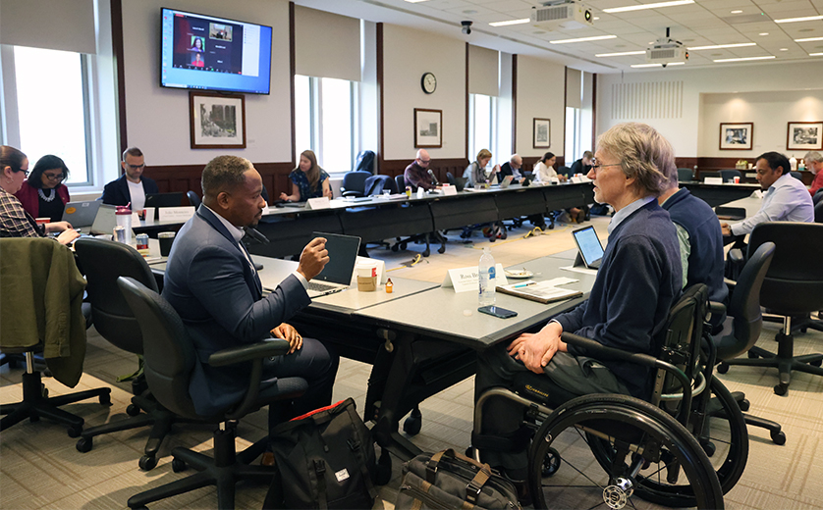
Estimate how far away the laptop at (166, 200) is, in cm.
544.3
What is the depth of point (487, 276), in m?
2.516
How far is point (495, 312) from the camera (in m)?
2.389
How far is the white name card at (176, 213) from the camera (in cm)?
522.3
